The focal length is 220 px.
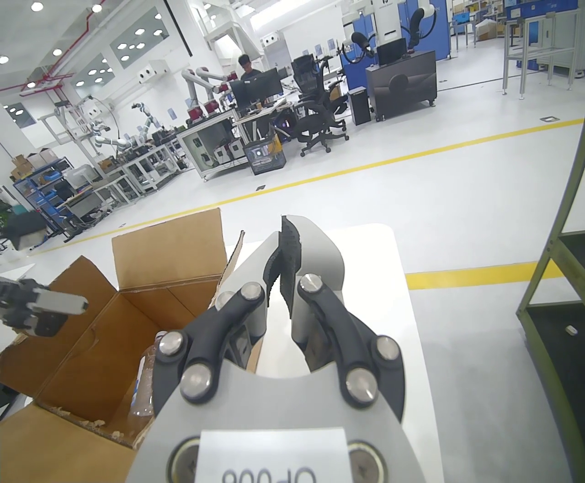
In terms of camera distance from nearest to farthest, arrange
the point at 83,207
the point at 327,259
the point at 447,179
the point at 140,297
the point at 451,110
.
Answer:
the point at 327,259, the point at 140,297, the point at 447,179, the point at 451,110, the point at 83,207

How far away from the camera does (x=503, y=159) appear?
1530 mm

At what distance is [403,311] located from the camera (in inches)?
14.84

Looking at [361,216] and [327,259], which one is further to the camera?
[361,216]

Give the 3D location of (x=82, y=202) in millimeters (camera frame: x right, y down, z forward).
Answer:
(-3890, -657, 4172)

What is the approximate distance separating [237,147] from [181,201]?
123.4 centimetres

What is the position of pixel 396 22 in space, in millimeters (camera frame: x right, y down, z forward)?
(1457, -2678, 2490)

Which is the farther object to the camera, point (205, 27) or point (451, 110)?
point (205, 27)

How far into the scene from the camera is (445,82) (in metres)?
3.423

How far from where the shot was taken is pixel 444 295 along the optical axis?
984mm

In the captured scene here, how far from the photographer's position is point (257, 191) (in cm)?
269.8

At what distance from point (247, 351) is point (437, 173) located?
2144 mm

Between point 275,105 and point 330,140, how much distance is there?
3.088ft

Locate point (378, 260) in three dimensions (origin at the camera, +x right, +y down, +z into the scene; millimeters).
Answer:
(215, 54, 484)

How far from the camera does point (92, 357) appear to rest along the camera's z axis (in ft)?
1.348

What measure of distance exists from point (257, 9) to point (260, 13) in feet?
0.339

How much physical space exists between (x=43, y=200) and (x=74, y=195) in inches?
19.88

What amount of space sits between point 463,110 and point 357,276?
3296mm

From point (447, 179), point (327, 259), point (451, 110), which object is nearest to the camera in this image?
point (327, 259)

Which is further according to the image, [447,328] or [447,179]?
[447,179]

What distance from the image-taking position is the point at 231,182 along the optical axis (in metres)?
3.316

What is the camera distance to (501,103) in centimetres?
227.6

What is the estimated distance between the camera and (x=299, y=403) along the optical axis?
0.179 feet
